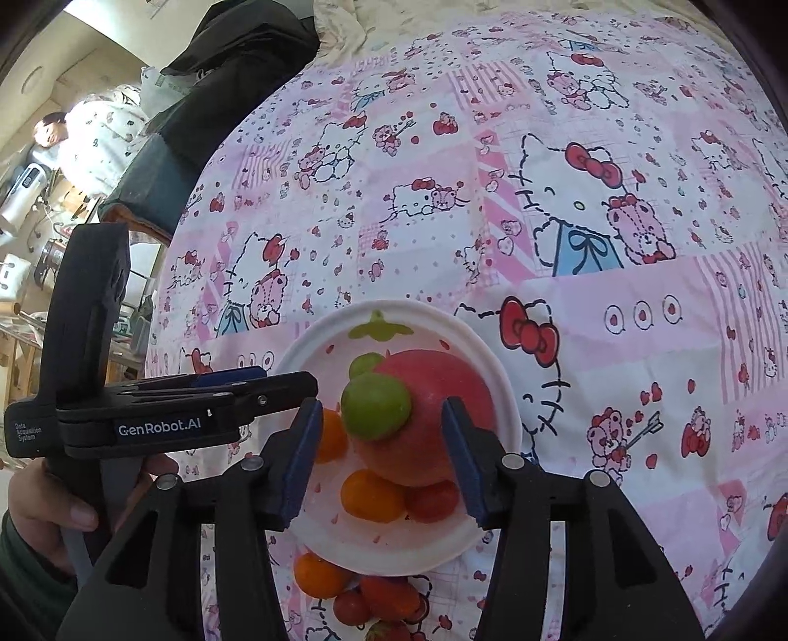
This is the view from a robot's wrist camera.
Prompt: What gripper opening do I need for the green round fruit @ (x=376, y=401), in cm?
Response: Maybe 3.1 centimeters.

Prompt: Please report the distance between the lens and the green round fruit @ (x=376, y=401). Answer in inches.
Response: The green round fruit @ (x=376, y=401) sits about 5.0 inches away.

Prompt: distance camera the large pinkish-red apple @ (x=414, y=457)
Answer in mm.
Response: 136 millimeters or so.

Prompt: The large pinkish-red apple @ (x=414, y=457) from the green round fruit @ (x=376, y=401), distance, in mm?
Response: Best guess: 37 millimeters.

